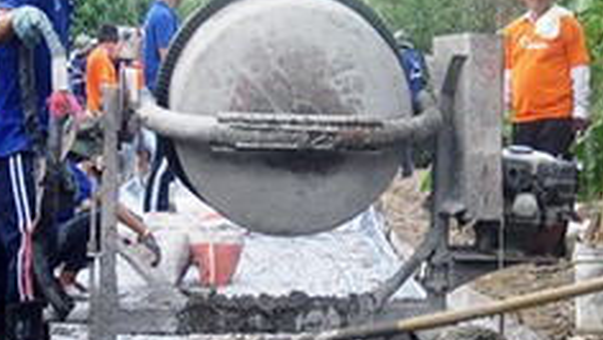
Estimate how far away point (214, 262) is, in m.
7.941
